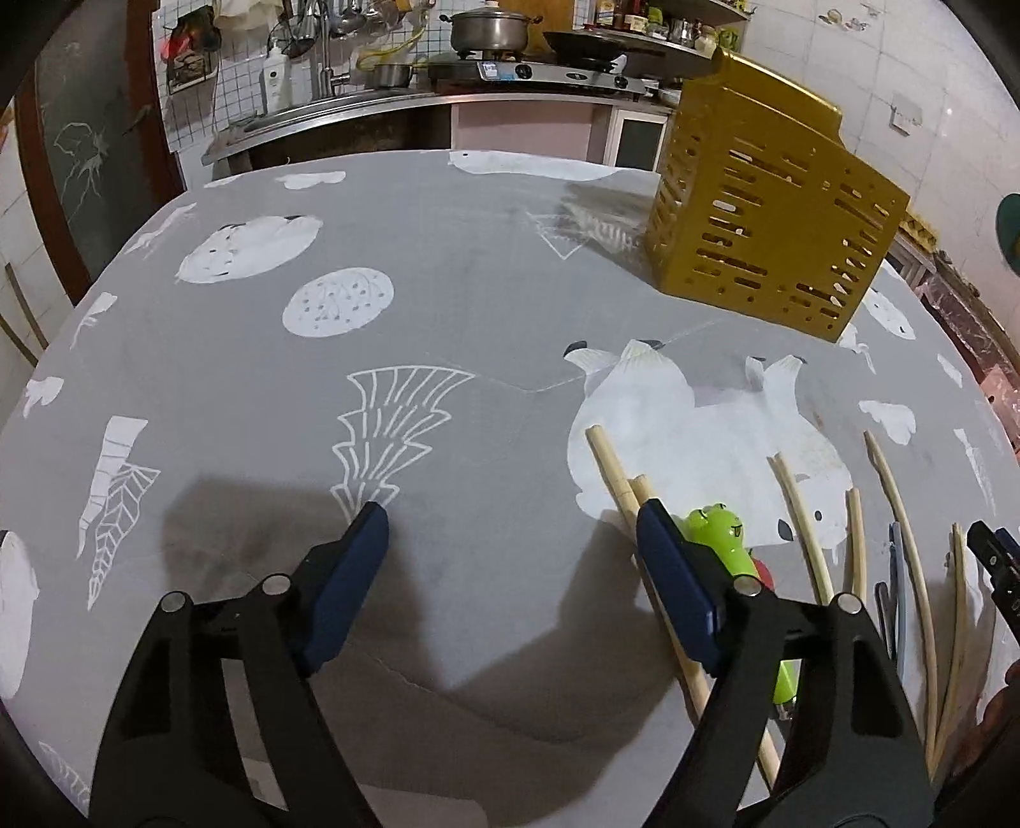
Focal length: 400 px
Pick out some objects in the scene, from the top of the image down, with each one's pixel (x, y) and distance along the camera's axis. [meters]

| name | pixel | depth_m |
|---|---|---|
| gas stove | [451, 69] | 0.854 |
| green cartoon toy | [715, 527] | 0.115 |
| wooden chopstick | [822, 579] | 0.107 |

